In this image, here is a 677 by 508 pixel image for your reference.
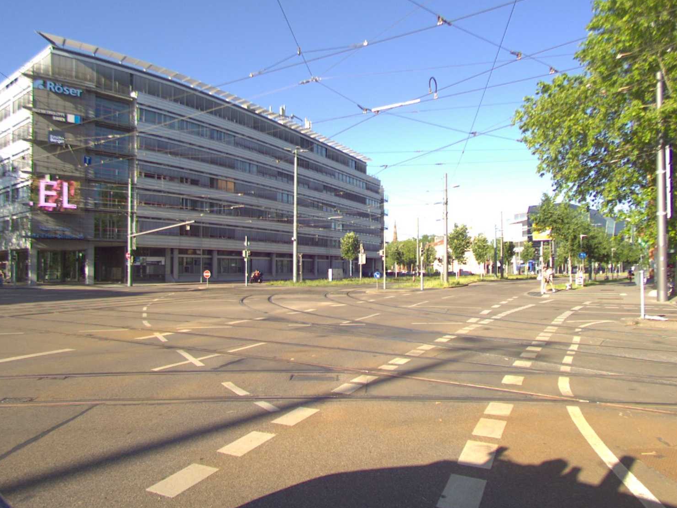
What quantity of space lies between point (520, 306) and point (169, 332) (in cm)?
1265

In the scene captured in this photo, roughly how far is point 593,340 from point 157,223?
5381 cm

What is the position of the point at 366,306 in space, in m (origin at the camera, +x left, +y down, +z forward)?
(-1.09, 2.03, 17.93)

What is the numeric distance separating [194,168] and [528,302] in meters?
49.6

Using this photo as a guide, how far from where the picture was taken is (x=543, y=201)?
3709cm

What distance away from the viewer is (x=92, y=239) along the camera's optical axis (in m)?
50.4

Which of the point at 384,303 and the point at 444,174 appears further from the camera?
the point at 444,174

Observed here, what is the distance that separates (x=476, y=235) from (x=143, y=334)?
177 feet

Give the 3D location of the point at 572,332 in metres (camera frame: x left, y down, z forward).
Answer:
(-5.29, 1.72, 10.27)

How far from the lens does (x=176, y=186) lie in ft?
188

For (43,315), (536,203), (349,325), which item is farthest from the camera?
(536,203)

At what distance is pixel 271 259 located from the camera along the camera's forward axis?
72399 mm

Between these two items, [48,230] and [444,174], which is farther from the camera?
[48,230]

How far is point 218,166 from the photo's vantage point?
2464 inches

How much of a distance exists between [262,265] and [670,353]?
65541 millimetres

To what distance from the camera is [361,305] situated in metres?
18.5

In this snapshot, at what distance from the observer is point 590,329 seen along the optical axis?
1060 cm

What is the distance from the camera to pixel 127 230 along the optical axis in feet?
172

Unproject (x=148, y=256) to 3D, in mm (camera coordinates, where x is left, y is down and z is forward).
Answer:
(23500, 323, 56383)

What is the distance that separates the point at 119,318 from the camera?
47.1 feet

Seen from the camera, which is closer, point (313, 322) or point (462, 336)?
point (462, 336)

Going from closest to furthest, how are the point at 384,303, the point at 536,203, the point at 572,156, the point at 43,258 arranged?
the point at 384,303
the point at 572,156
the point at 536,203
the point at 43,258

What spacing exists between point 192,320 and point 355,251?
143ft
